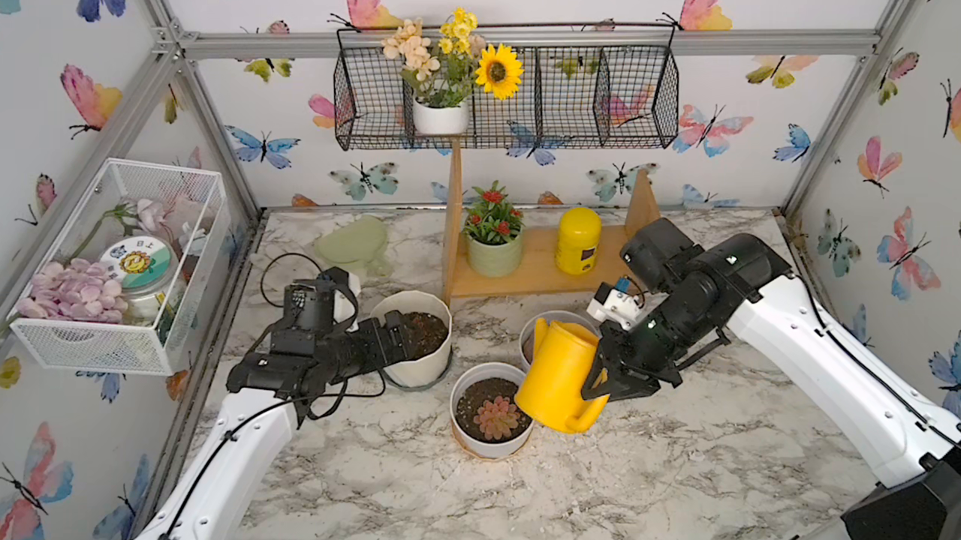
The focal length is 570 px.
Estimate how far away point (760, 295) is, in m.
0.501
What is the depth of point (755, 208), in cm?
125.9
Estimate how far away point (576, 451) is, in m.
0.903
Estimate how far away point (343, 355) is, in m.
0.687
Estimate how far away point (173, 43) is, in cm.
92.7
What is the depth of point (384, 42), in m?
0.866
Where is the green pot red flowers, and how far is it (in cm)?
(493, 226), 93.8 cm
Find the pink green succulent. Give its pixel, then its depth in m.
(495, 418), 0.824 m
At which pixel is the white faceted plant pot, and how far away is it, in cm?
(426, 319), 96.1 cm
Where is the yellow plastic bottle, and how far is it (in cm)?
(579, 229), 96.0 cm
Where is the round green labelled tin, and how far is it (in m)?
(138, 263), 0.666 m
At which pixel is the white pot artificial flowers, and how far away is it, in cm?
(441, 79), 95.7 cm
